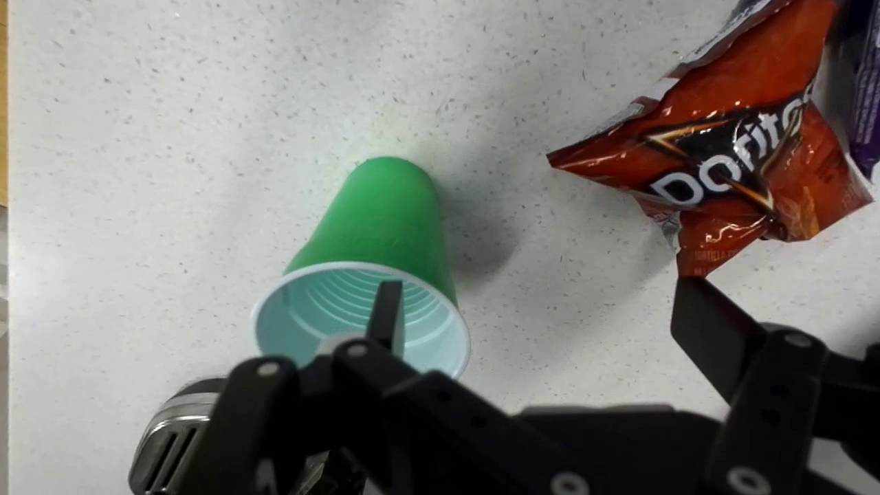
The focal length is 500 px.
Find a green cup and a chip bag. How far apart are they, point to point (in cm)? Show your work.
Green cup: at (374, 243), depth ~ 20.1 cm
Chip bag: at (719, 148), depth ~ 20.8 cm
Offset across the image ~ 14.7 cm
Depth offset = 20.8 - 20.1 = 0.7 cm
Total distance = sqrt(offset across the image**2 + depth offset**2) = sqrt(14.7**2 + 0.7**2) = 14.7 cm
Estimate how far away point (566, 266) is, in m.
0.337
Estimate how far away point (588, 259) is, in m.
0.333
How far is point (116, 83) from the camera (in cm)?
26.7
